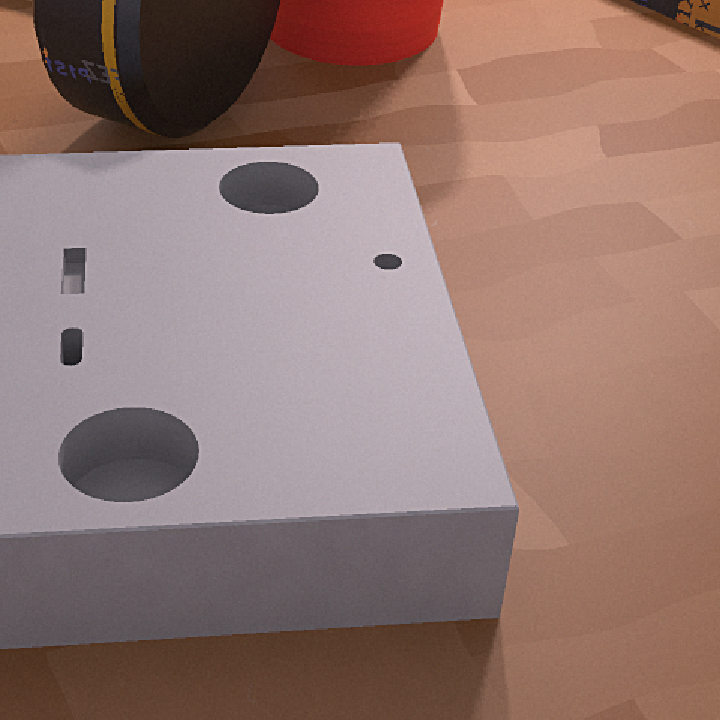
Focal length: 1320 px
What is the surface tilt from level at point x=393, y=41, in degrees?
86 deg.

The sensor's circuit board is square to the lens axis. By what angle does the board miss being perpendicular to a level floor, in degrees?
39 deg.

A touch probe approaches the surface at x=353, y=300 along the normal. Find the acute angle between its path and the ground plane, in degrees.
90 deg.

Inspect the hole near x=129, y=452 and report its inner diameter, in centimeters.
2.6 centimeters.

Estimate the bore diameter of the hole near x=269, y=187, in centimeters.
2.4 centimeters.

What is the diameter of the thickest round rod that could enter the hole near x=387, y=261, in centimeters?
0.6 centimeters.

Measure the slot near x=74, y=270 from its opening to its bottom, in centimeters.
0.4 centimeters.

